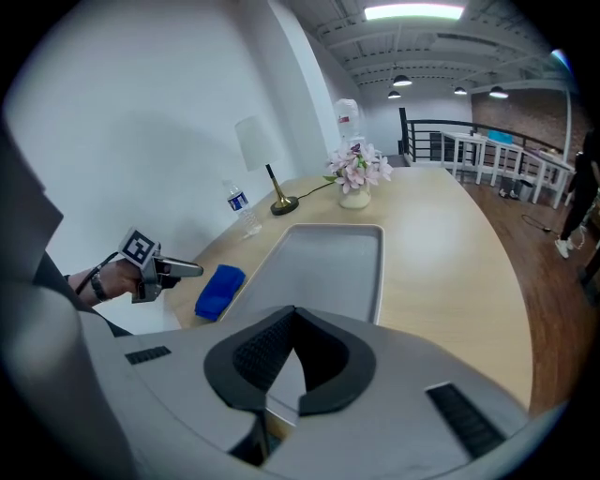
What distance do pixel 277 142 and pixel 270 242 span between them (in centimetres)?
86.6

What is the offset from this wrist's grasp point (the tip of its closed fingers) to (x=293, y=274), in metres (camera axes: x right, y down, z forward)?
(0.000, 0.025, 0.203)

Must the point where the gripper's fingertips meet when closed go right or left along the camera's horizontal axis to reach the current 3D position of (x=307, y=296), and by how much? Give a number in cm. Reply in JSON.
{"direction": "right", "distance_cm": 2.8}

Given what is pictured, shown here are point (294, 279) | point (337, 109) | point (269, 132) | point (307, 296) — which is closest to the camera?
point (307, 296)

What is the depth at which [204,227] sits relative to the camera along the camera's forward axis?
592 millimetres

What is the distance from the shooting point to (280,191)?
58.4 centimetres

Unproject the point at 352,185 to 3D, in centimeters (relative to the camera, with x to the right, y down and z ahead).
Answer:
(15.6, -15.3, 37.4)

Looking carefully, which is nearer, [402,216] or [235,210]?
[402,216]

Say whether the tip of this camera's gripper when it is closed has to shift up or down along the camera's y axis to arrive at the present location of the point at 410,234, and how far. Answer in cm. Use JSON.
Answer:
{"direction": "up", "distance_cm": 6.3}

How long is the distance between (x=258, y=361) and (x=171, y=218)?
0.654 metres

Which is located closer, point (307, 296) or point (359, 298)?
point (359, 298)

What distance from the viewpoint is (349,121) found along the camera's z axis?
1301 mm

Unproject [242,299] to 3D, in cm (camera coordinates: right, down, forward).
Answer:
(-12.1, 13.4, 28.9)

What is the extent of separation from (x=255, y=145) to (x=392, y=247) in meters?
0.507

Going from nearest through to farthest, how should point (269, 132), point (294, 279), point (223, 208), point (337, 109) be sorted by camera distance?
1. point (294, 279)
2. point (269, 132)
3. point (223, 208)
4. point (337, 109)

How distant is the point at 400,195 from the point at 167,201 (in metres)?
0.889

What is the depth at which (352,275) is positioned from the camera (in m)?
0.256

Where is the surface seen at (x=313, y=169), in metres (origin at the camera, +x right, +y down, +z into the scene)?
(0.147, -0.620, 1.178)

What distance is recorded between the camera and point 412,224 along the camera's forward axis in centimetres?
30.9

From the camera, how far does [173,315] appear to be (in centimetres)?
32.8

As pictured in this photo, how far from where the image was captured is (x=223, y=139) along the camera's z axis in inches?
23.56

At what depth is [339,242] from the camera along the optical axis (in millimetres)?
335

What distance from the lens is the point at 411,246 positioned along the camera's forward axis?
0.878ft

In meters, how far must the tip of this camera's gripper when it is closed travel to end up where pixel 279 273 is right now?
0.222

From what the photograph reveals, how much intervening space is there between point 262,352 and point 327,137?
1358 millimetres

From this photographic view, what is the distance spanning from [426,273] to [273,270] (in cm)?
32.8

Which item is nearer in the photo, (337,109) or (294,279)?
(294,279)
